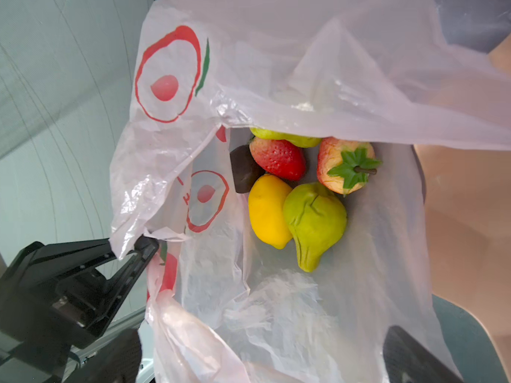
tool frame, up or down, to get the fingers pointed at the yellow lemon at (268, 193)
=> down
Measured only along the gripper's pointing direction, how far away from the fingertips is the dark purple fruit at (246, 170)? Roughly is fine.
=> 22 centimeters
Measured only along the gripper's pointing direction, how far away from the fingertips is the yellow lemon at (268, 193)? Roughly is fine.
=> 19 centimeters
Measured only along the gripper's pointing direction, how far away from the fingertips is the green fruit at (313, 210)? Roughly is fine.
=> 15 centimeters
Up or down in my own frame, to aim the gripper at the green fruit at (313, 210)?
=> down
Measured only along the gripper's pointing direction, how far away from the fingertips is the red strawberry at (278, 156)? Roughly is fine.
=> 20 centimeters
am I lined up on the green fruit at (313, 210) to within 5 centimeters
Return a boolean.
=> false
